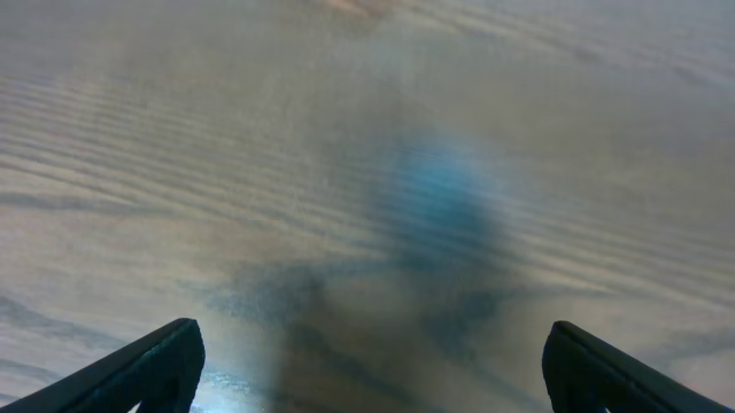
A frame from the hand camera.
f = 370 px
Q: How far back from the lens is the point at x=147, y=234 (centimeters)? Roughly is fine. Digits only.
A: 19
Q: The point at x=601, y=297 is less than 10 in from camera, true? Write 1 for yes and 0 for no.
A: 1
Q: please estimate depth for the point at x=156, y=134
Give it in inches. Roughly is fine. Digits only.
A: 8
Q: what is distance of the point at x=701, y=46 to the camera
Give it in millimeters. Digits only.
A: 297
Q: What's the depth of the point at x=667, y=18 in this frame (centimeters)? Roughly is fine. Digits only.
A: 31
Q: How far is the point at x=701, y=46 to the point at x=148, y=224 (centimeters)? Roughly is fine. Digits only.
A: 42
